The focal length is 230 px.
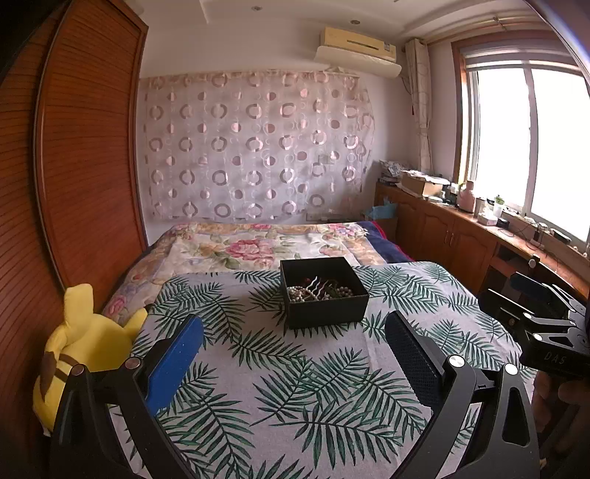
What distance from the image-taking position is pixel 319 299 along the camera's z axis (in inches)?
15.06

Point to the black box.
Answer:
(324, 295)

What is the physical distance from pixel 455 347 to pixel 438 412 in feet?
1.152

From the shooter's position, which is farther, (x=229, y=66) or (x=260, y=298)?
(x=229, y=66)

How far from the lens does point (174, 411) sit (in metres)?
0.194

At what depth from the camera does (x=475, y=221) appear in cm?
113.7

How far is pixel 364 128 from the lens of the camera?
1.958 meters

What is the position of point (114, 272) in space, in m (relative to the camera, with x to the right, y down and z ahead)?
(-0.863, 0.100, 0.828)

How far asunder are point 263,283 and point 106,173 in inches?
37.31

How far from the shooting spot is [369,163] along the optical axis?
2.125 metres

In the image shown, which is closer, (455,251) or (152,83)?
(455,251)

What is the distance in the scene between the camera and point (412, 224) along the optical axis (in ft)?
5.710

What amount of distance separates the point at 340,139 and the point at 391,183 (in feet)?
2.182

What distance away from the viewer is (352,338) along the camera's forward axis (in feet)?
1.071

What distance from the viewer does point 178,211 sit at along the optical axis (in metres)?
1.996

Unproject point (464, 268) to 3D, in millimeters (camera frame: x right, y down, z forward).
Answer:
(1134, 113, 1207)

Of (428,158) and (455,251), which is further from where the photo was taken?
(428,158)

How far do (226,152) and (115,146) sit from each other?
119.5 cm
